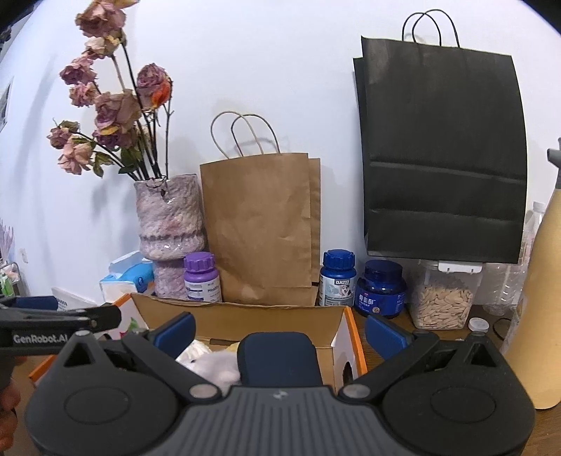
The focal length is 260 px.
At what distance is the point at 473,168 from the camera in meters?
0.272

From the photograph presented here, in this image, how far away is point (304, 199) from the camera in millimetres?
401

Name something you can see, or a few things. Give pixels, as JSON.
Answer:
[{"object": "cup", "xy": [279, 358]}]

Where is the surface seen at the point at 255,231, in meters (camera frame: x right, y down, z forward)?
(-0.042, -0.035, 0.421)

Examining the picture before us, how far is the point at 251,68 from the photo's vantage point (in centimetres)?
40.9

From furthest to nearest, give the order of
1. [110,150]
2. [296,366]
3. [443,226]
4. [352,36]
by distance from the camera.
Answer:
[110,150] → [352,36] → [443,226] → [296,366]

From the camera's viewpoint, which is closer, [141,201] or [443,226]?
[443,226]

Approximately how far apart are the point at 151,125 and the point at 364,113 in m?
0.336

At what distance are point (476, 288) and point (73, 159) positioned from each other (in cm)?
70.7

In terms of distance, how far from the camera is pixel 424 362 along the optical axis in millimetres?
71

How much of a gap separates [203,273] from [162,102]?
275mm

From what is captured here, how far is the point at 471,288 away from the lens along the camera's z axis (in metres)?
0.325

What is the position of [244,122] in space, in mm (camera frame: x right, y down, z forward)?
(-70, -248, 448)

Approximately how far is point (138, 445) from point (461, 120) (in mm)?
416

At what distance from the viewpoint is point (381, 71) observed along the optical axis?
0.278 metres

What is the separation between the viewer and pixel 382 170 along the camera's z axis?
313 millimetres

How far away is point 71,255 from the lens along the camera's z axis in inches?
28.83

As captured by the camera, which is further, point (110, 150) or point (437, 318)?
point (110, 150)
